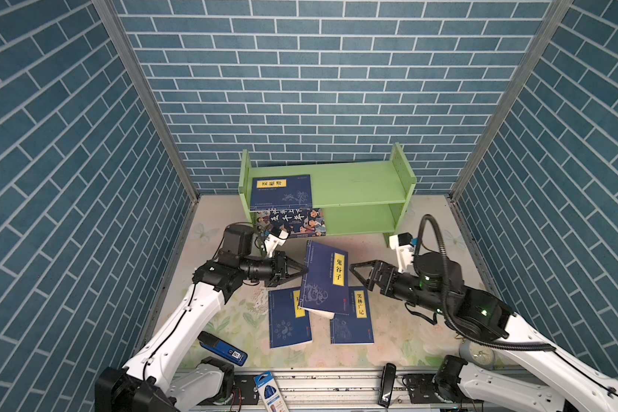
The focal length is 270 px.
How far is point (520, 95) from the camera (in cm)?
89.8
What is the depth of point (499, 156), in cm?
99.2
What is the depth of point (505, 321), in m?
0.46
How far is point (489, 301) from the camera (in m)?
0.48
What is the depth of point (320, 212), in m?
1.00
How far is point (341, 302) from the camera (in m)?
0.70
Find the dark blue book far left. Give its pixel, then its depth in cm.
(275, 297), 92.8 cm
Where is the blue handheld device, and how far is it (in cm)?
(213, 343), 79.3 cm
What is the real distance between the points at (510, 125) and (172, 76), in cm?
115.5
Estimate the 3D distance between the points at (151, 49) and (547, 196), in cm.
124.9
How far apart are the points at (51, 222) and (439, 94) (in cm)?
113.7
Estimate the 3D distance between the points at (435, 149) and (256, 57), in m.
0.75
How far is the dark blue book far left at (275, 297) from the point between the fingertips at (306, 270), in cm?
27.1
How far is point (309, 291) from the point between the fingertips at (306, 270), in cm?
5.5
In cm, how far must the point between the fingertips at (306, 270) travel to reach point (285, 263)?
6.9
